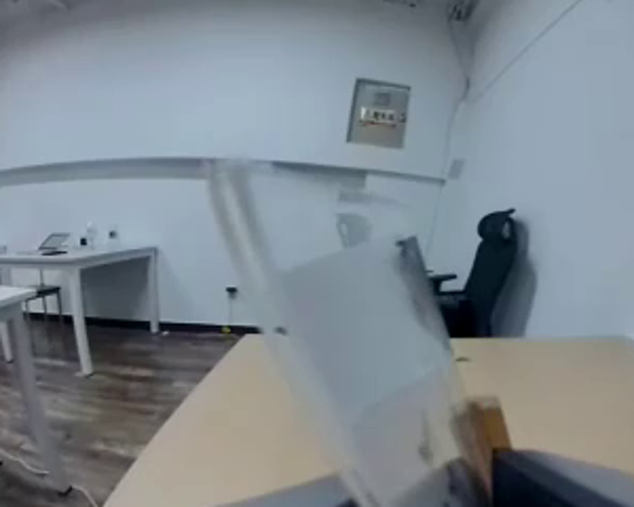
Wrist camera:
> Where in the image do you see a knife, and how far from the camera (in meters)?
Knife not visible
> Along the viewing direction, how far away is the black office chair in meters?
1.53
